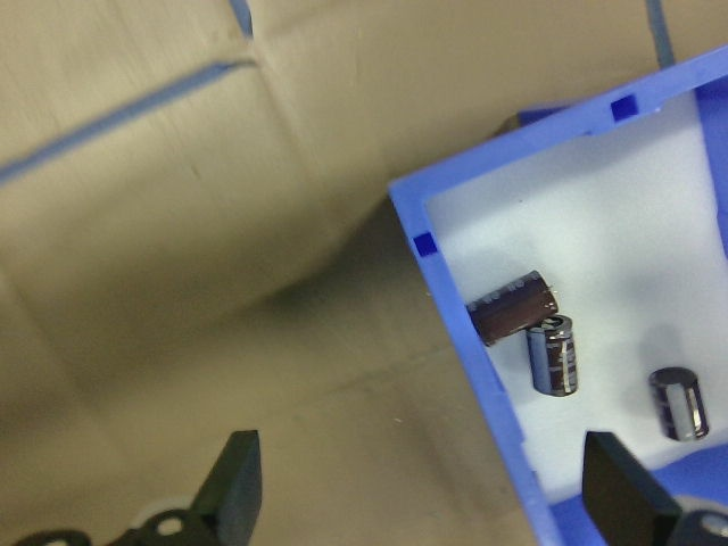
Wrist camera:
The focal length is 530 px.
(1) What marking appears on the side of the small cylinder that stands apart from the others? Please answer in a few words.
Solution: A pale lengthwise stripe.
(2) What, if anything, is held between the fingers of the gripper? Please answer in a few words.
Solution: Nothing; the gripper is empty.
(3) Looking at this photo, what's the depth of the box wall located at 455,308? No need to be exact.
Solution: 25cm
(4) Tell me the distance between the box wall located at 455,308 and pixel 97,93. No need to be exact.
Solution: 28cm
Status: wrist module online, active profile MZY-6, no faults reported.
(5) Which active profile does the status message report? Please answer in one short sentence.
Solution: The active profile is MZY-6.
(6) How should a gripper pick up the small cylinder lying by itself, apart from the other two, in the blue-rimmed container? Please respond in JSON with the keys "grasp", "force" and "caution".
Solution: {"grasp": "close the fingers across the curved sides, at right angles to the long axis", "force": "gentle but firm", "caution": "avoid striking the container wall and keep the cylinder from rolling"}
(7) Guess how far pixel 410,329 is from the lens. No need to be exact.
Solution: 39cm
